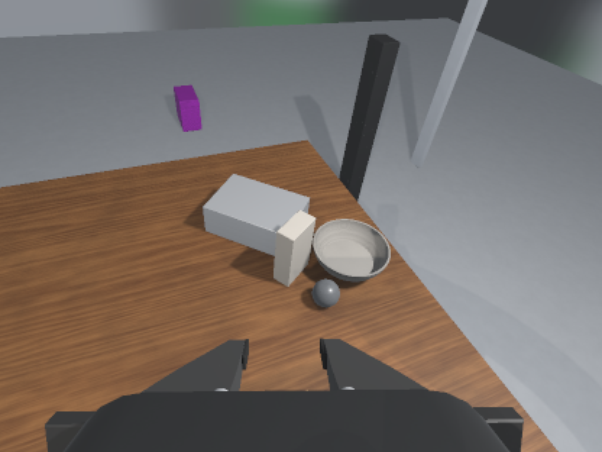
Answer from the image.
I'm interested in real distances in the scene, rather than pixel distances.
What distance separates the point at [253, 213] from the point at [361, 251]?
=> Roughly 18.8 cm.
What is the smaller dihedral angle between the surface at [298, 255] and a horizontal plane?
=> Roughly 90 degrees.
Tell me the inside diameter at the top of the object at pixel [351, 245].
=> Roughly 11.5 cm.
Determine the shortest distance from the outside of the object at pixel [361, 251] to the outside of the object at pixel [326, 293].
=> Roughly 1.1 cm.
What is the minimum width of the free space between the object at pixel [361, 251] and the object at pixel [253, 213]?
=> Roughly 3.3 cm.
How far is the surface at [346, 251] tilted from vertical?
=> Roughly 90 degrees.
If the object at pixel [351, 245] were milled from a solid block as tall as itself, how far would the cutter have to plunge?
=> Roughly 3.2 cm.
